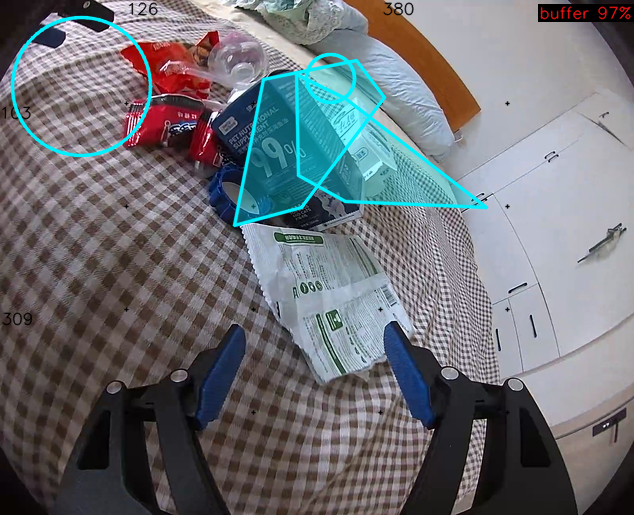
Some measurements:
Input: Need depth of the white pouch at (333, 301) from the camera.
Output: About 183 mm.
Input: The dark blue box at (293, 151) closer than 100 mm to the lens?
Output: No.
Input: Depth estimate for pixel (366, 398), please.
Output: About 167 mm.
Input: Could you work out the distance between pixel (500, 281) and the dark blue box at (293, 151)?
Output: About 1418 mm.
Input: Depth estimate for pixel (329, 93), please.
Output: About 497 mm.
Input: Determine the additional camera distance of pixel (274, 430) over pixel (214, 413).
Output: About 55 mm.
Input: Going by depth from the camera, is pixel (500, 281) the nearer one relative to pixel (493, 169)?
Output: Yes.
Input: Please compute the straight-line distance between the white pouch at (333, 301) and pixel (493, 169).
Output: About 2127 mm.
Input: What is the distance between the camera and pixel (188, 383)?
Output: About 64 mm.
